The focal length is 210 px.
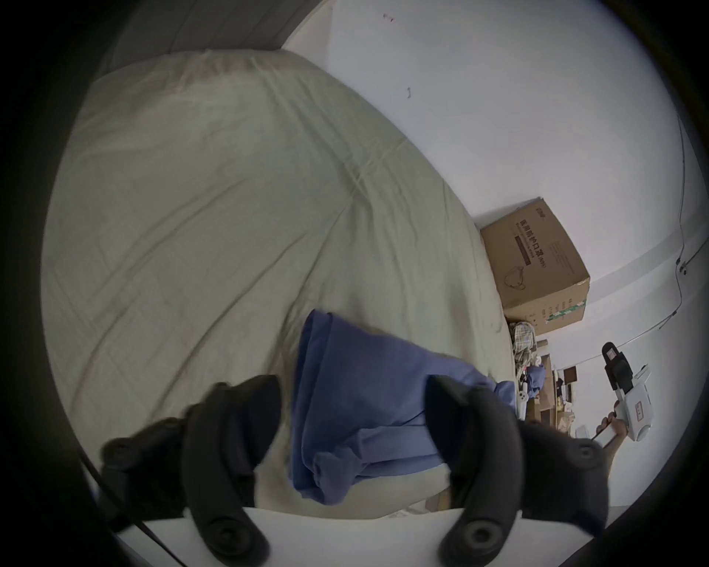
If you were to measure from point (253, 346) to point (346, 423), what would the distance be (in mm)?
100

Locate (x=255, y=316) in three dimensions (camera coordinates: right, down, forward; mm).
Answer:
(-71, 23, 138)

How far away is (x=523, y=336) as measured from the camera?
804 mm

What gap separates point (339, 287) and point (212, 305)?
0.383 ft

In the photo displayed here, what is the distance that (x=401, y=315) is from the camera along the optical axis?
256 millimetres

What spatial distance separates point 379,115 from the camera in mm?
675

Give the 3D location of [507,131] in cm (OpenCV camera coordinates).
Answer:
(75.3, -75.2, 66.3)

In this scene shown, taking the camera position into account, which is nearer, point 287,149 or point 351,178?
point 287,149

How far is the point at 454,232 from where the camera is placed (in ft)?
1.99

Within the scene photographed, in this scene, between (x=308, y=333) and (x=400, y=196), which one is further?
(x=400, y=196)

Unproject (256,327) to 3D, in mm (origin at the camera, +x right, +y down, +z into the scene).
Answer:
(-69, 31, 135)

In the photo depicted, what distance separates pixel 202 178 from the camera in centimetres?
14.0

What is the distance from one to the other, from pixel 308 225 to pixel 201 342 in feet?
0.48

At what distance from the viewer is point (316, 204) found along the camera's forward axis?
0.23 metres

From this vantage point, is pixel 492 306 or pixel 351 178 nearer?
pixel 351 178

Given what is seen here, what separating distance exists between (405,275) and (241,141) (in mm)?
279

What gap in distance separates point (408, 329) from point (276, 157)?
0.27m

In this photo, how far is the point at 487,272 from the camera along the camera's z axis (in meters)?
0.83

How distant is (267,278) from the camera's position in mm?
155

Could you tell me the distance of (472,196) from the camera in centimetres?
103.2

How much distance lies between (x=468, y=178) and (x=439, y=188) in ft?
1.25

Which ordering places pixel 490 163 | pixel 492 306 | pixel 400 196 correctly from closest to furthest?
pixel 400 196 → pixel 492 306 → pixel 490 163

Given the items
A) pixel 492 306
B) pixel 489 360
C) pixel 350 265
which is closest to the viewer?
pixel 350 265
